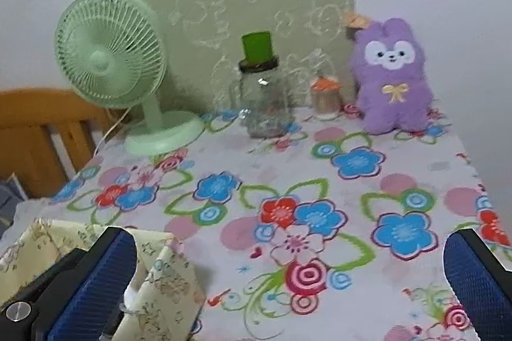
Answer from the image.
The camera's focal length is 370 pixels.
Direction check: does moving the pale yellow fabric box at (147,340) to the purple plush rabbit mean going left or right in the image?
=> right
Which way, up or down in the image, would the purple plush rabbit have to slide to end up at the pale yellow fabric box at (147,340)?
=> down
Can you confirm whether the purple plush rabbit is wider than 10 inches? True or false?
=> false
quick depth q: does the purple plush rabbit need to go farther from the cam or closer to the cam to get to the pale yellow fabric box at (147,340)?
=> closer
